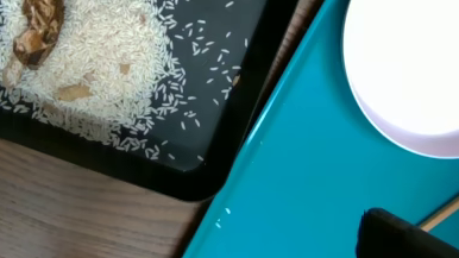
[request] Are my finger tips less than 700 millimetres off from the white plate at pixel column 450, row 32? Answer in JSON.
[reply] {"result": true}
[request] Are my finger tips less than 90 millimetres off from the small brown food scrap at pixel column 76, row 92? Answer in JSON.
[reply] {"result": false}
